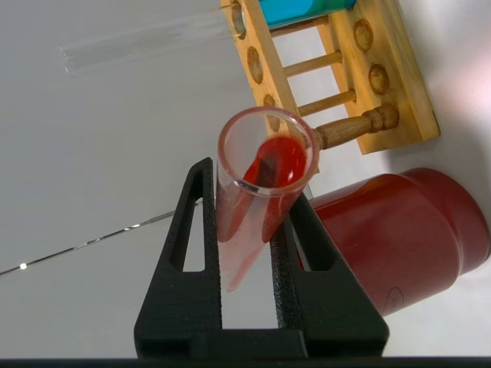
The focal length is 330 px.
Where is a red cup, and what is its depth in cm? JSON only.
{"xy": [399, 235], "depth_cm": 17.6}
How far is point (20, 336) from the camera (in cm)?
36.8
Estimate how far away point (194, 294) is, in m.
0.077
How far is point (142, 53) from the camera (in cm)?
18.3
